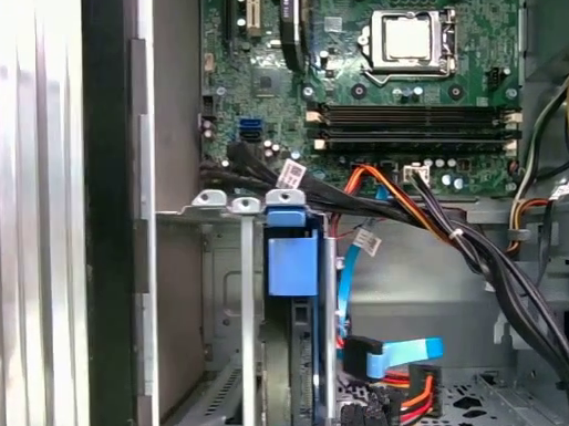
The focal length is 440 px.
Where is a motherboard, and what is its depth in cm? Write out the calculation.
Pixel: (338, 75)
Edge pixels: (203, 89), (519, 89)
Span in pixels = 519 - 203 = 316 px
Physical span ≈ 24.4 cm
Distance = focal length * physical span / span in pixels = 440 * 24.4 / 316 = 34.0 cm
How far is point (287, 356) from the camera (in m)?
0.204
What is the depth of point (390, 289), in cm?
35.8
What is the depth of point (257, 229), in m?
0.208
